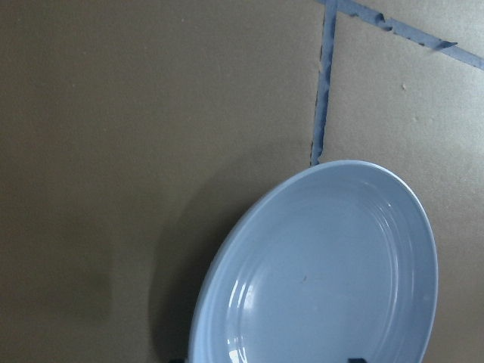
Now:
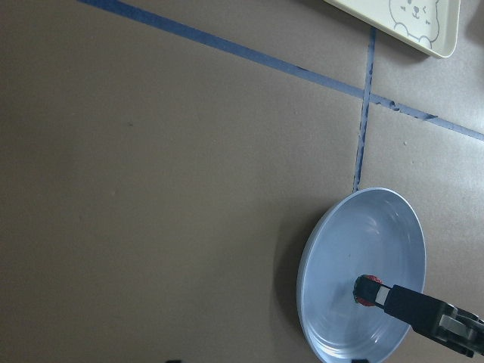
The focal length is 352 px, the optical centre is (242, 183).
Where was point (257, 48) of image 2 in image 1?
out of view
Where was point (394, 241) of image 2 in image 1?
[386, 247]
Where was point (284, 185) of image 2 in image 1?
[164, 162]
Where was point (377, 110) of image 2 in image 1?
[353, 26]
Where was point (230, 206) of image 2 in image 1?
[31, 208]
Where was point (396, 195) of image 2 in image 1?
[388, 174]
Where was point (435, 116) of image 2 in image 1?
[454, 44]
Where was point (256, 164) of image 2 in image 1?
[93, 122]
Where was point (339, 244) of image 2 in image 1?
[286, 261]
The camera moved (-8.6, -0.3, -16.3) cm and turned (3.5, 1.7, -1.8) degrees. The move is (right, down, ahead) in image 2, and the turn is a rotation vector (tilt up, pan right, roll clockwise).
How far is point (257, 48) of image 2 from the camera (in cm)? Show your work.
Same point in image 1: out of view, so can't triangulate
Depth by eye: about 31.9 cm
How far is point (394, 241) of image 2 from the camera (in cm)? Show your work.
Same point in image 1: (386, 247)
Lens distortion: small
Without the rotation = (386, 247) rotated by (-3.5, -1.7, 1.8) degrees = (373, 273)
Shift in y = 273 - 241 = 32 px
Pixels from centre = 273 - 183 = 90 px
Depth = (focal length * move down - pixels from centre * move ahead) / shift = (352 * (-0.3) - 90 * (-16.3)) / 32 = (-105.6 - (-1467)) / 32 = 1361.4 / 32 = 42.5 cm
